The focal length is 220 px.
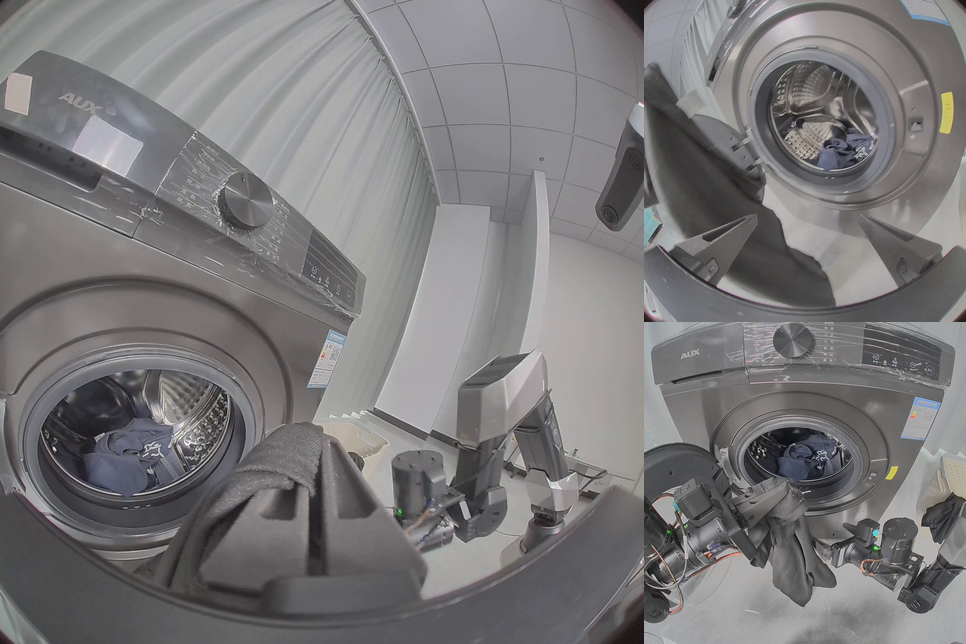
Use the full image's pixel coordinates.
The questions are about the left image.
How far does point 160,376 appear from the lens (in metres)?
0.430

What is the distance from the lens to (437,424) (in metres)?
2.188

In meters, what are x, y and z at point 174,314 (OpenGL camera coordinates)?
(-0.150, 0.007, -0.193)

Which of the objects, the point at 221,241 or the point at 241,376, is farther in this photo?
the point at 241,376

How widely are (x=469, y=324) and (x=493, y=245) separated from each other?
3.778ft

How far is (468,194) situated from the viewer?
227.2 cm

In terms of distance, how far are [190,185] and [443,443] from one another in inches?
113.56

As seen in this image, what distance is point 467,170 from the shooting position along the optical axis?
1933 mm

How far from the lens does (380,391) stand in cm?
245.2

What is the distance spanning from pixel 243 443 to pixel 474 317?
272.9 cm

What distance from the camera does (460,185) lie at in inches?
86.17

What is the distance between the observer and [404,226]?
187.8 cm

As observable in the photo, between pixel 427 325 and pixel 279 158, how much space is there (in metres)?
2.263

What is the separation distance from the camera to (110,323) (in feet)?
0.479

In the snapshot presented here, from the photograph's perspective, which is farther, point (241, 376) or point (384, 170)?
point (384, 170)

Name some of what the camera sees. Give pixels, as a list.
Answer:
- cloth (276,471)

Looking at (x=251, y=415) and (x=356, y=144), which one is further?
(x=356, y=144)

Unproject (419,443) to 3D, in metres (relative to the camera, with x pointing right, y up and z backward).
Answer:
(1.009, -1.240, -1.952)
